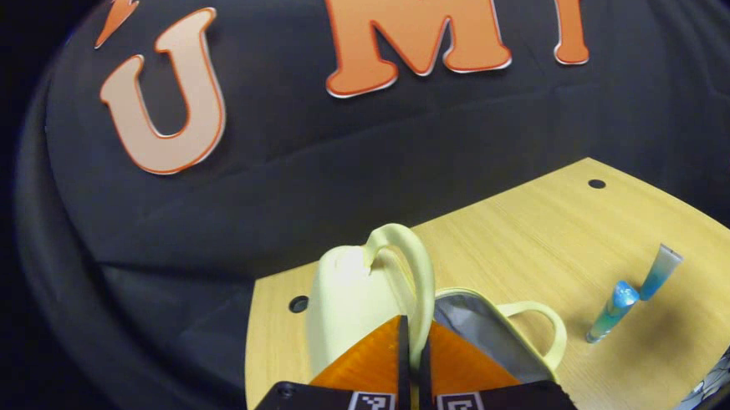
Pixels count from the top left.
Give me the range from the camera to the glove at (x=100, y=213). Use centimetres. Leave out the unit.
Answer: No glove in view
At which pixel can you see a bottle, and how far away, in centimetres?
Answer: (x=609, y=311), 21.0 centimeters
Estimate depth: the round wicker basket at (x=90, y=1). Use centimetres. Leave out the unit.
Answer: No round wicker basket in this image
